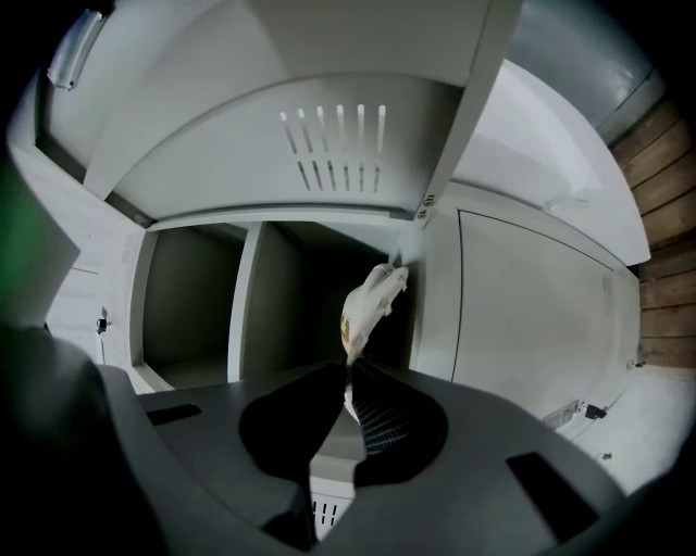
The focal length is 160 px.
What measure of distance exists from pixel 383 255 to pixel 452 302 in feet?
0.89

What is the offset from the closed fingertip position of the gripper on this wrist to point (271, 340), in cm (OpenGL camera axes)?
(-13.0, -5.5, -15.9)

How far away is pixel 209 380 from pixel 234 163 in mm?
379

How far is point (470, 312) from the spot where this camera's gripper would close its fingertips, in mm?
104

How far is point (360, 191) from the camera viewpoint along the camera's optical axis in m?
0.12

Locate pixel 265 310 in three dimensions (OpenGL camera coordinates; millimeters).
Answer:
(-135, -50, -248)

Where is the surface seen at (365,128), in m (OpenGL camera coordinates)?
(0.009, 0.084, -0.073)

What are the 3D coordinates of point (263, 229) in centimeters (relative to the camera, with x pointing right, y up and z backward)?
(-11.7, 6.8, -20.5)

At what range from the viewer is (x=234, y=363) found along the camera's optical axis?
6.78 inches

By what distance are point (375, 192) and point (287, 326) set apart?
316mm

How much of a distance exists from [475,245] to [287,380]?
161 mm

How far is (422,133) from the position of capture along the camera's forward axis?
6.9cm

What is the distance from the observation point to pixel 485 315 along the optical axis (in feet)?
0.35

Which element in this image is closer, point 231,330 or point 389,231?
point 231,330

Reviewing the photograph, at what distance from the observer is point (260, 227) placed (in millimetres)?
200

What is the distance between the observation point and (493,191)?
12.4 centimetres

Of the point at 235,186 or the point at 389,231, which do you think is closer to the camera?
the point at 235,186

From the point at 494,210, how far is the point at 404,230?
0.378 feet

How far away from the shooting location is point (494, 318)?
0.11 meters

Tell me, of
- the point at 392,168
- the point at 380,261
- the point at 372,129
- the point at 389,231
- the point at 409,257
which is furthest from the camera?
the point at 380,261

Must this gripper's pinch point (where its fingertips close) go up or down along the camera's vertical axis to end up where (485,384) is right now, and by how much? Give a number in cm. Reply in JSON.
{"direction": "down", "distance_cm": 3.4}

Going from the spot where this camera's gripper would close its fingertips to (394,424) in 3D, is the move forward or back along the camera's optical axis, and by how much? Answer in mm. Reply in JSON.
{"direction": "back", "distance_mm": 43}

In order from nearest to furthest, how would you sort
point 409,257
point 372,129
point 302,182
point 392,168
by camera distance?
1. point 372,129
2. point 392,168
3. point 302,182
4. point 409,257

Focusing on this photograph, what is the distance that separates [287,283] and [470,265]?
30.6 centimetres

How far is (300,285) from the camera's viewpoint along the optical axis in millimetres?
401

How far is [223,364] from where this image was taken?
1.076 feet

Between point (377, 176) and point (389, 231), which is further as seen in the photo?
point (389, 231)
